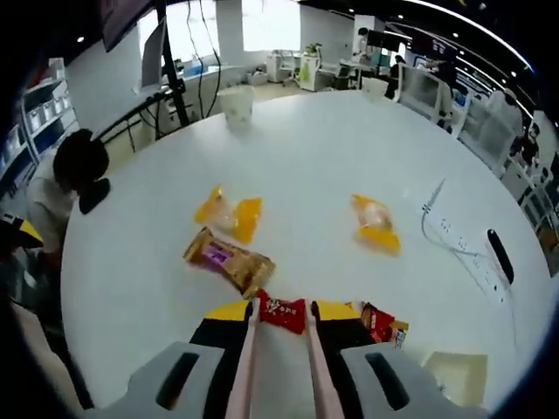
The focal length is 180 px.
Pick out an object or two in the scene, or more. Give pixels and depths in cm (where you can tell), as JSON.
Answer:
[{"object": "black remote", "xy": [498, 255]}, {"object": "brown packet", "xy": [228, 260], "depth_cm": 15.9}, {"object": "person", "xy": [74, 166]}, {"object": "red snack packet", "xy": [281, 312], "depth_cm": 13.8}, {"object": "red-yellow packet", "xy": [382, 323], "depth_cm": 12.2}, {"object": "power strip", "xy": [476, 262]}]

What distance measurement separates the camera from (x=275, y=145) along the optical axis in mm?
304

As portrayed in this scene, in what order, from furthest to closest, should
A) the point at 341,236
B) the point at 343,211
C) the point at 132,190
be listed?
1. the point at 132,190
2. the point at 343,211
3. the point at 341,236

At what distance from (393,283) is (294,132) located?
30.7 centimetres

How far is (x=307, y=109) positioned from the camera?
421mm

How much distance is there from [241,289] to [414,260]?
188mm

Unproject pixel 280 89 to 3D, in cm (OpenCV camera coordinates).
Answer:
(-3.8, -258.3, 313.3)

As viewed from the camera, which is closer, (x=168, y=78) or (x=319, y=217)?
(x=319, y=217)

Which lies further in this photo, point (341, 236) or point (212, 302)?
point (341, 236)

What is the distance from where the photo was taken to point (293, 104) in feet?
1.473

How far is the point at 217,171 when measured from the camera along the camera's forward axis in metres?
0.263

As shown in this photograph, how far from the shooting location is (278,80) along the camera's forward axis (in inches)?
135.49

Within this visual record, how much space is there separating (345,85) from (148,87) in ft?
12.364

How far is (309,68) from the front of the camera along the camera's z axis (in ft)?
8.769

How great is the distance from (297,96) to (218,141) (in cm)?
34.8

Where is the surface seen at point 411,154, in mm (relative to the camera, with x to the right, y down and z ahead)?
(272, -129, 305)

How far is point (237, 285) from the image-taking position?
6.15 inches

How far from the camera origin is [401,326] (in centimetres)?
12.0
